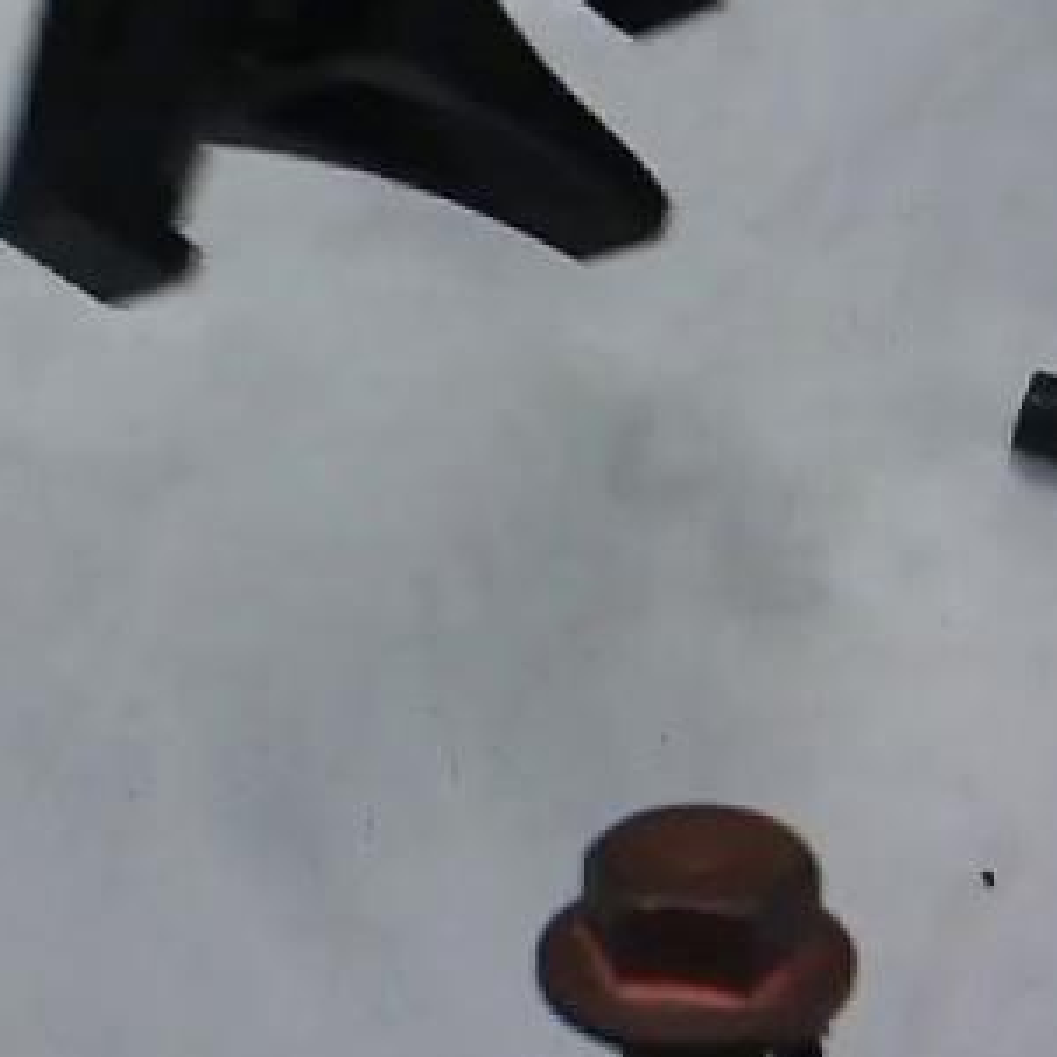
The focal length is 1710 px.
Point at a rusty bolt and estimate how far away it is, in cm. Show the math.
Pixel: (705, 939)
Edge pixels: (547, 927), (841, 927)
Apparent size = 841 − 547 = 294 px
Physical size ≈ 1.8 cm
Distance from the camera = focal length × physical size / apparent size = 1710 × 1.8 / 294 = 10.5 cm
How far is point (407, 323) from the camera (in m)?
0.411
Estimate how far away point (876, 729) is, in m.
0.380
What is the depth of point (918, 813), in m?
0.374
